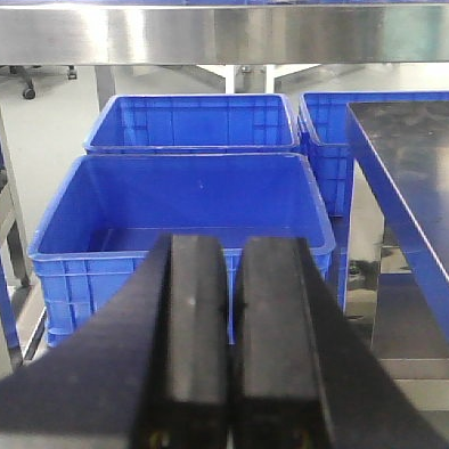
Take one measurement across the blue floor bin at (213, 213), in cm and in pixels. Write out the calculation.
Actual span ≈ 43.3 cm
Endpoints: (32, 260), (316, 188)
Span in the image = √((316 - 32)² + (260 - 188)²) = 293 px
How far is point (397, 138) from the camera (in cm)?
51.3
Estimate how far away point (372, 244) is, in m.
0.632
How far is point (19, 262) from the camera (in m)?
1.396
